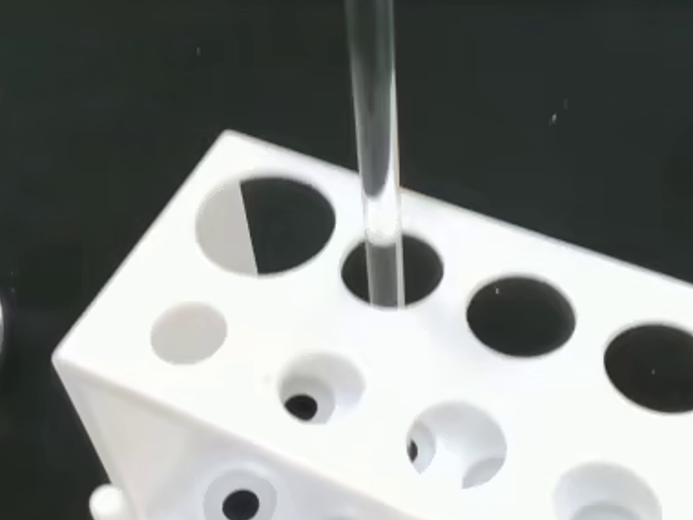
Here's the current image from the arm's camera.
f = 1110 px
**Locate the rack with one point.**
(529, 409)

